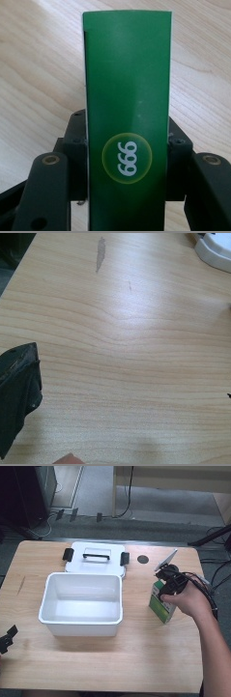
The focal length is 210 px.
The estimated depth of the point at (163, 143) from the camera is 8 centimetres.
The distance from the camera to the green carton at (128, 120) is 7 centimetres.
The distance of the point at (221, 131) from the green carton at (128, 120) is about 19 centimetres.
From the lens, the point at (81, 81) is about 20 centimetres away.
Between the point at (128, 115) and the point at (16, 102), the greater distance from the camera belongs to the point at (16, 102).
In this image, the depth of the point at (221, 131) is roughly 23 centimetres.
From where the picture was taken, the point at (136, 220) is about 8 centimetres away.
